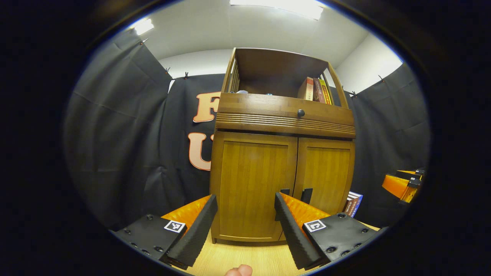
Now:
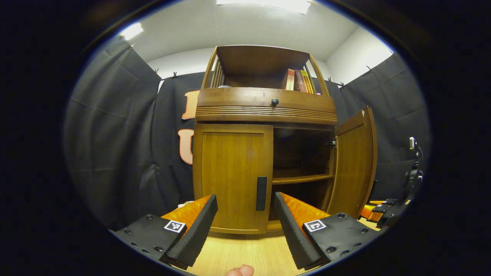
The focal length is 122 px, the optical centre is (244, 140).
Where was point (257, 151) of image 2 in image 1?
[280, 164]
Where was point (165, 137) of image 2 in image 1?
[173, 139]
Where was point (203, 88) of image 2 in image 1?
[223, 93]
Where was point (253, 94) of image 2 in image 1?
[278, 103]
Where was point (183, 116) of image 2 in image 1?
[194, 119]
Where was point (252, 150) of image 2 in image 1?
[276, 162]
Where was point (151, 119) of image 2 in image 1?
[160, 120]
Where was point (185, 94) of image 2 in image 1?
[197, 96]
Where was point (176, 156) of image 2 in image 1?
[184, 159]
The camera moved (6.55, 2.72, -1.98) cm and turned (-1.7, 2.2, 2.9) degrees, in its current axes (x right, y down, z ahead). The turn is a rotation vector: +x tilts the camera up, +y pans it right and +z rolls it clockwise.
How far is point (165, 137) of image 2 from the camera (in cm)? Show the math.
In image 1: (173, 139)
Lens distortion: too large to triangulate
Depth ≈ 94.1 cm
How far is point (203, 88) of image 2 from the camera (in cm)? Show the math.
In image 1: (223, 93)
Lens distortion: too large to triangulate
Depth ≈ 45.2 cm
